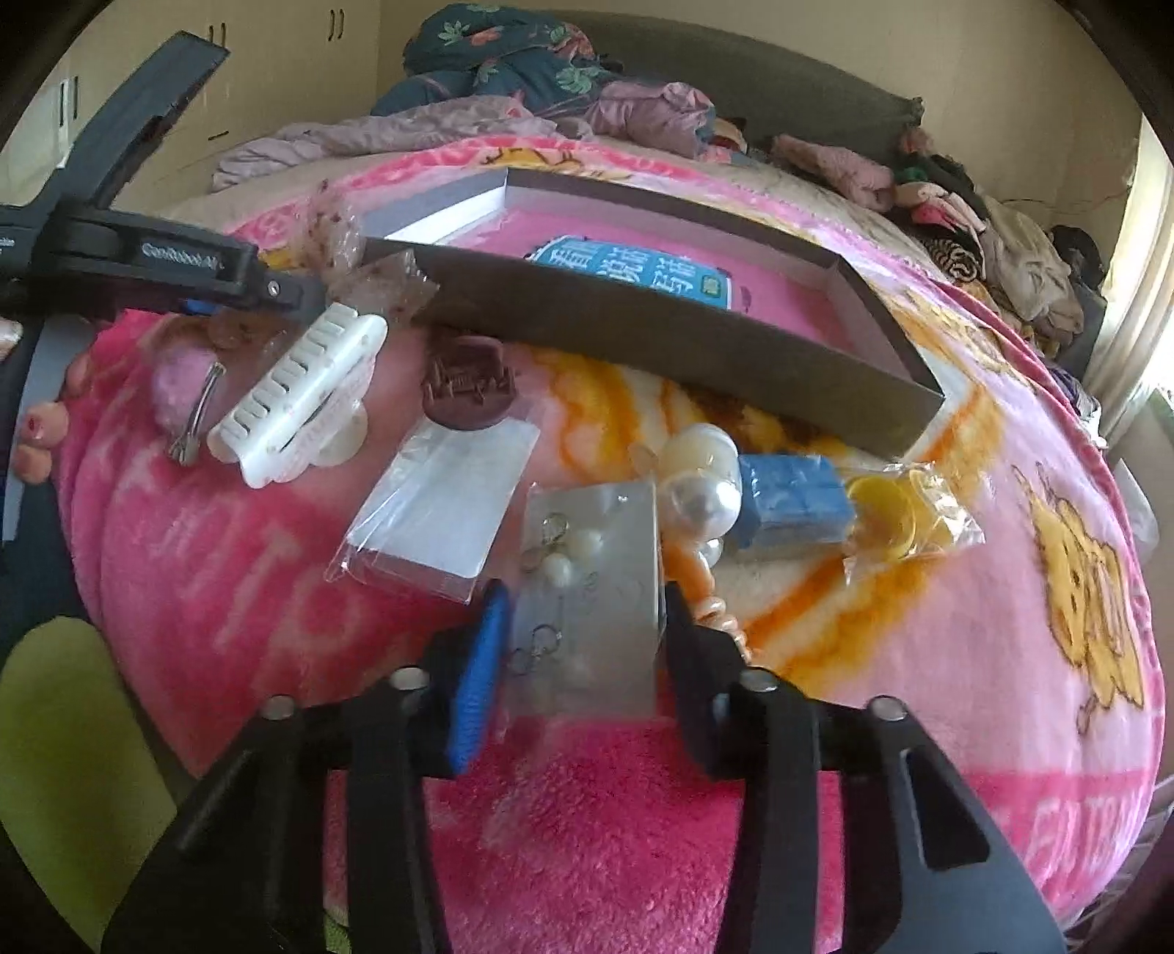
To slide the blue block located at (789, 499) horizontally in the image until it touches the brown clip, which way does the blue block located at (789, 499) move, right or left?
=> left
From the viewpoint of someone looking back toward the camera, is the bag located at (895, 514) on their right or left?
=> left
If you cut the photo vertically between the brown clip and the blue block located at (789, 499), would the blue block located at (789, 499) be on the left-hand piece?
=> no
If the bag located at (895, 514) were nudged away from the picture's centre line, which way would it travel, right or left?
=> right
